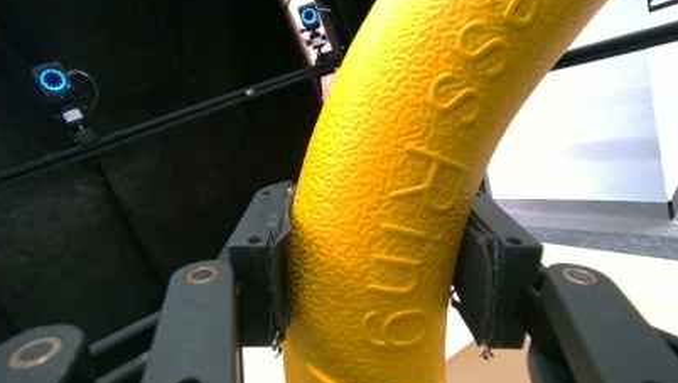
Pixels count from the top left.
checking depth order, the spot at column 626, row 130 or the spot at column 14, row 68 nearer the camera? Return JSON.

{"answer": "spot at column 14, row 68"}

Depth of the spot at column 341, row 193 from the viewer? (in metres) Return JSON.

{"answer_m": 0.07}

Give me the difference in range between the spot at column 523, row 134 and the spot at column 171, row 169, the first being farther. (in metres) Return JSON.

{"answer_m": 0.43}

